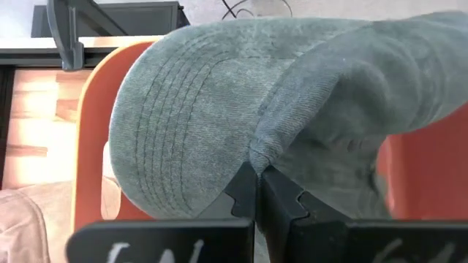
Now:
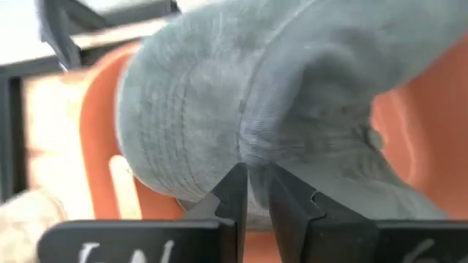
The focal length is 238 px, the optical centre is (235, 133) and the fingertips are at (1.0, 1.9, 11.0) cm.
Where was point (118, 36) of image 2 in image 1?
[128, 41]
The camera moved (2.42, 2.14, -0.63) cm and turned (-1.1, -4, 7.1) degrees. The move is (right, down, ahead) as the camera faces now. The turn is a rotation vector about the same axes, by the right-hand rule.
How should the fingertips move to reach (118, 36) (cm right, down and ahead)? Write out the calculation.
Match in image 1: (128, 41)
Lens distortion: small
Without the rotation = (128, 41) rotated by (1.1, 4, -7.1) degrees = (136, 51)
Disparity in x = 136 − 118 = 18 px
Pixels from centre = 136 − 235 = -99 px
Depth = (focal length × move right − pixels from centre × move ahead) / disparity = (238 × 2.42 − (-99) × (-0.63)) / 18 = (575.96 − 62.37) / 18 = 513.59 / 18 = 28.5 cm
Right of the camera ≈ -14.2 cm
Down from the camera ≈ -11.8 cm
Offset = (right, down, depth) − fingertips = (-14.2, -11.8, 28.5) − (1.0, 1.9, 11.0) = (-15.2, -13.7, 17.5) cm
Between the fingers? no
